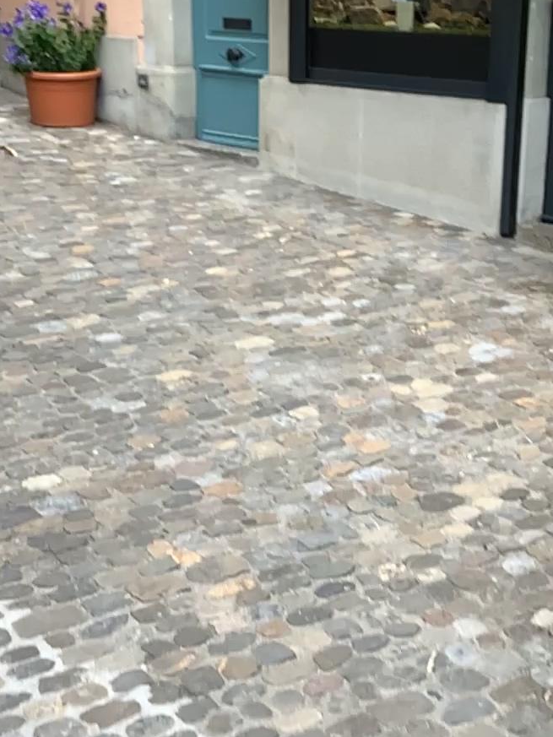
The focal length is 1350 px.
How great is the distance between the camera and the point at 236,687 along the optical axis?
289cm

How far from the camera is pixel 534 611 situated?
3215 millimetres

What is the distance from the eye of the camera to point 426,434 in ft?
14.0

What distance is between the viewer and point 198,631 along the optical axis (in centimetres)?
311

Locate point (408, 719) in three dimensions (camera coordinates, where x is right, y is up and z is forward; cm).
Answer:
(27, -73, 278)

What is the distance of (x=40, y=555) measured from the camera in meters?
3.44

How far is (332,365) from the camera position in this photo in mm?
4857

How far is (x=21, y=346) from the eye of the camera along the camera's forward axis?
4.98 metres

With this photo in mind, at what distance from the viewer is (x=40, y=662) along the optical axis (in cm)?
296

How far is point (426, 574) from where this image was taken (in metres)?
3.40
